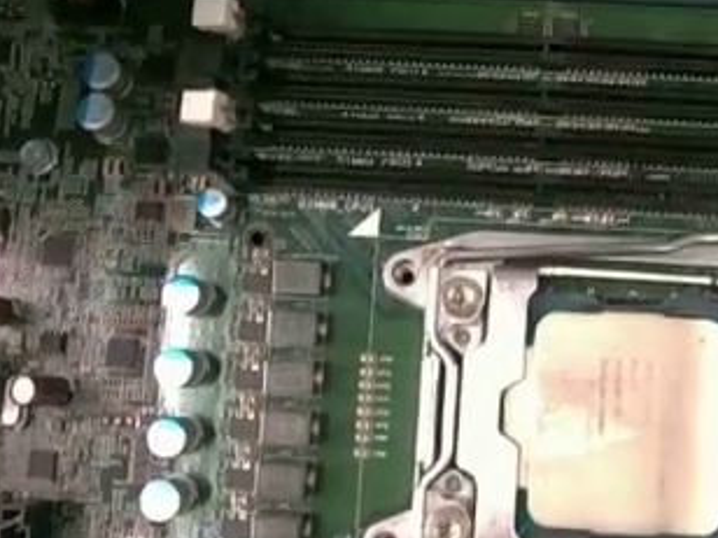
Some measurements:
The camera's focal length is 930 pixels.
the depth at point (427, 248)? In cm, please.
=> 19.5cm.
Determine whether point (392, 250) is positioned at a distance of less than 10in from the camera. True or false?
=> true
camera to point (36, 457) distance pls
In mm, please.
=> Maybe 202mm.
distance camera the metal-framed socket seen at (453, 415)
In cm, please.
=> Estimated at 18.6cm.
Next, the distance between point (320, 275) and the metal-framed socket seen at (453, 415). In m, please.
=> 0.039m
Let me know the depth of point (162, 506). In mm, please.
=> Close to 189mm.
